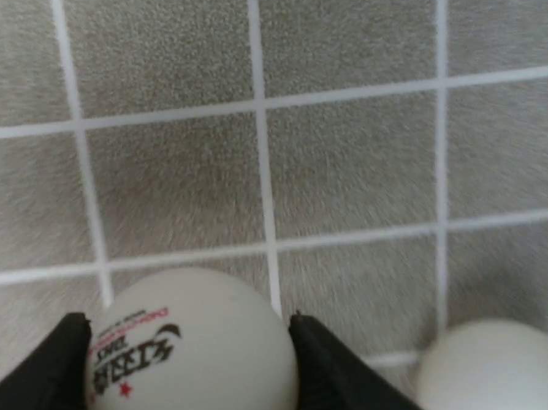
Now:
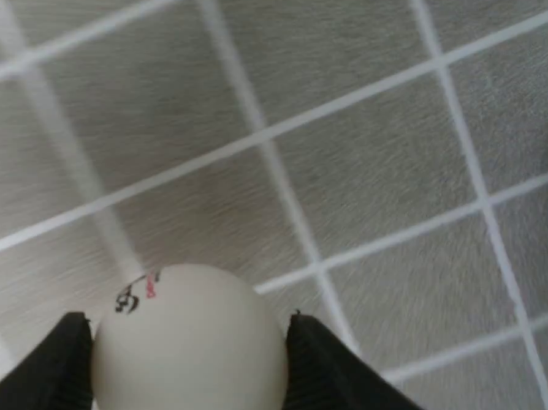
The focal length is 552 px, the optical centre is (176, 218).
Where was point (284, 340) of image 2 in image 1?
on the gripper
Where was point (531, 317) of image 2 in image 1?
out of view
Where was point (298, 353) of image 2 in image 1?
on the gripper
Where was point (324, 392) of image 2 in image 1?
on the gripper
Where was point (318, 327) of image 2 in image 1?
on the gripper
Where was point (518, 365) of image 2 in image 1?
out of view
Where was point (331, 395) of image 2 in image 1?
on the gripper
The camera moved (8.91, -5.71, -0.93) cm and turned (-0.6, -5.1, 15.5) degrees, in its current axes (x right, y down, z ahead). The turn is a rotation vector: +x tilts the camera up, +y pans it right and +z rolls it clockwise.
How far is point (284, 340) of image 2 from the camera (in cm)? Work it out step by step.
In image 1: it moves with the camera, so can't triangulate
Depth ≈ 10.7 cm
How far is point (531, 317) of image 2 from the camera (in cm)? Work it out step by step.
In image 1: out of view, so can't triangulate
Depth ≈ 16.4 cm
